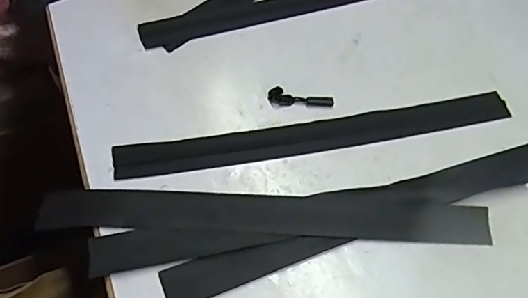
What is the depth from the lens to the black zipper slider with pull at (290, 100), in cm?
41.5
